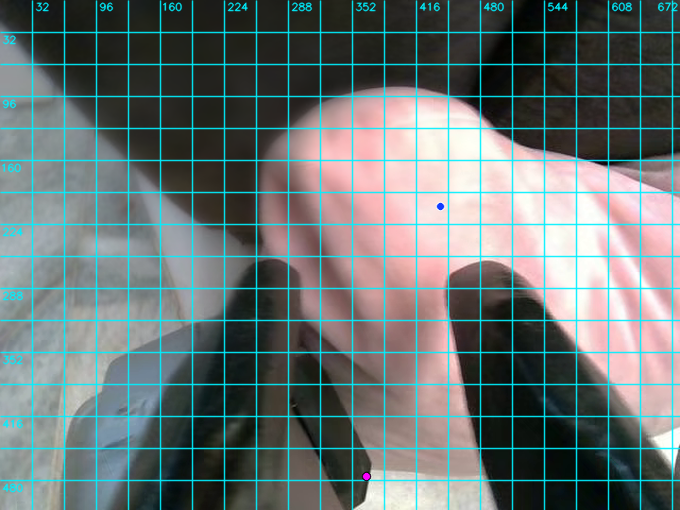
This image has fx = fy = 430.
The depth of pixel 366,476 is 13 centimetres.
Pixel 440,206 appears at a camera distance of 13 centimetres.
